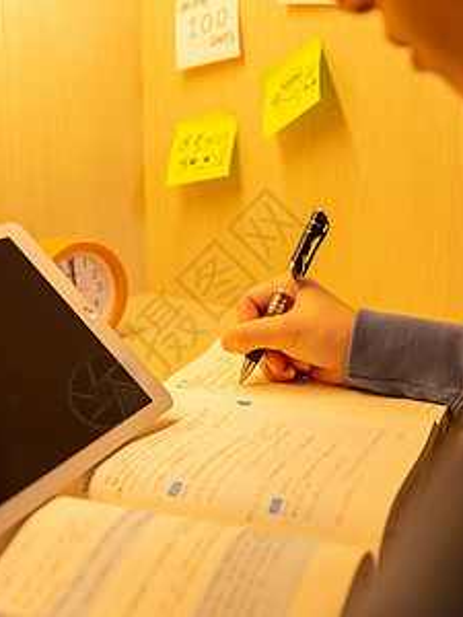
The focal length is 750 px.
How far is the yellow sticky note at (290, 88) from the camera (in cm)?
89.6
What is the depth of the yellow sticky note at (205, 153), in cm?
98.8
